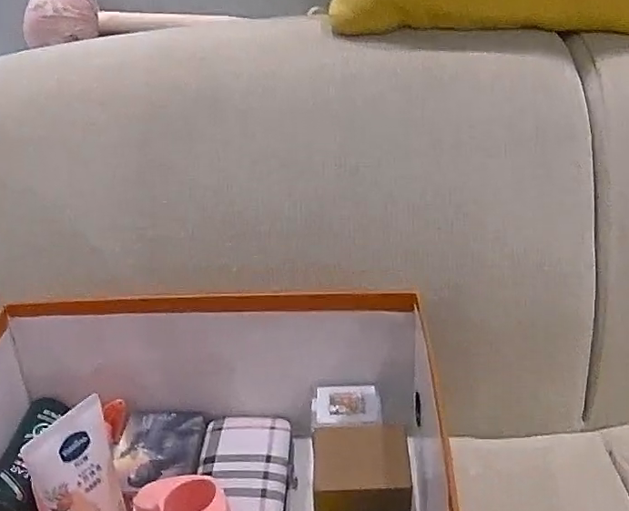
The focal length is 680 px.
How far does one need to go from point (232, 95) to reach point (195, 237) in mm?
101

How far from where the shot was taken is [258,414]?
1.491ft

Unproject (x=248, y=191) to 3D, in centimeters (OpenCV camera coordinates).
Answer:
(-4.3, -4.3, 45.6)

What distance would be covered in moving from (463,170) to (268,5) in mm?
277

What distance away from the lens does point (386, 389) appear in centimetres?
43.8

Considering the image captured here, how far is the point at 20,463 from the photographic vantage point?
396mm

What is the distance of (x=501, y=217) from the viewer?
17.04 inches

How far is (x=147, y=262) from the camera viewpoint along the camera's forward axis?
0.474 m

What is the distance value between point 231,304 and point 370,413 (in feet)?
0.363

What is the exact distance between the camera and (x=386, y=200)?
1.461ft

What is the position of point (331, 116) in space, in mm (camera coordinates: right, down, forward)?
(12, -90, 438)

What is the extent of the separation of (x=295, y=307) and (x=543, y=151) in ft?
0.612

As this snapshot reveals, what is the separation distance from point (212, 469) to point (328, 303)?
4.94 inches

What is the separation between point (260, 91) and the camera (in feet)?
1.451

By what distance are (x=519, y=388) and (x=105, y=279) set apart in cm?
30.5

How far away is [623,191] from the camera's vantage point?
1.327ft

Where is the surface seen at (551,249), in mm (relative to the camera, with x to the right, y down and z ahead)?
(154, -7, 430)

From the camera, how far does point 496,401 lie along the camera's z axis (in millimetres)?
466
